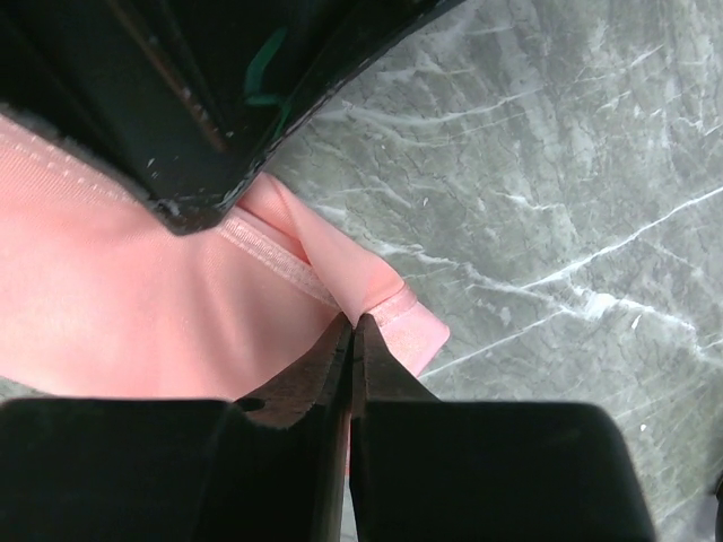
**Compute the depth of the napkin at (137, 304) in camera coordinates.**
From the lens, the napkin at (137, 304) is about 12.9 cm away.

**Compute the depth of the spot at (196, 35) in camera coordinates.**
From the lens, the spot at (196, 35) is about 7.1 cm away.

**Compute the depth of the spot at (412, 218) in camera coordinates.**
From the lens, the spot at (412, 218) is about 15.9 cm away.

